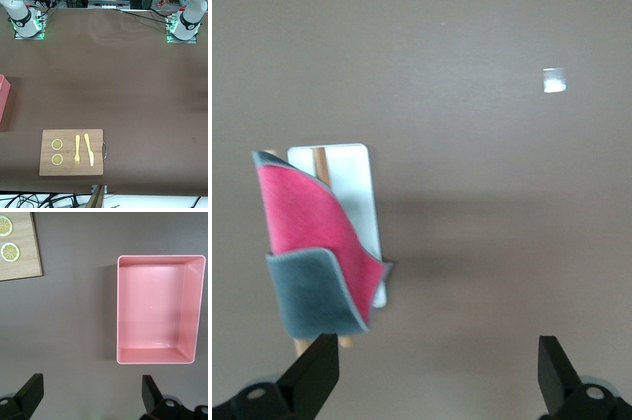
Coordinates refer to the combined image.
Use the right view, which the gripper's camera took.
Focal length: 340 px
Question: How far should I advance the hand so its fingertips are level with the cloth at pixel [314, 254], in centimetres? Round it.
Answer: 20 centimetres in the pointing direction.

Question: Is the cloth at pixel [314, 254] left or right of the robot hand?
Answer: The answer is left.

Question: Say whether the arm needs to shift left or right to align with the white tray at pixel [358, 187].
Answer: Looks like left.

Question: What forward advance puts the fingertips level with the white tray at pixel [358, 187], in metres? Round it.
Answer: 0.32 metres in the pointing direction.

